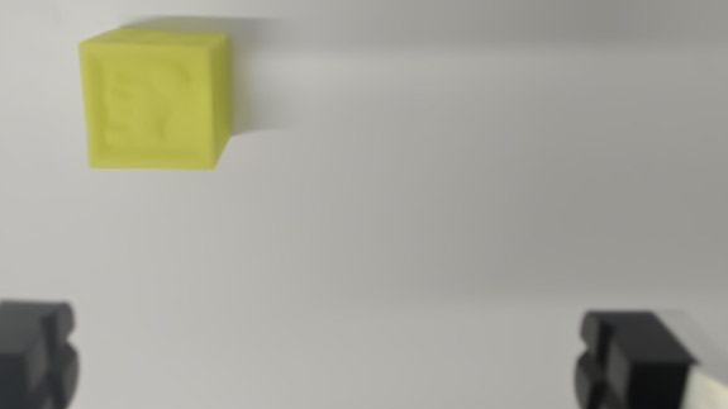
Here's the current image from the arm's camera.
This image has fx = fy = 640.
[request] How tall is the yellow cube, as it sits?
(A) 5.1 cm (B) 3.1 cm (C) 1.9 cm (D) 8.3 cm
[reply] A
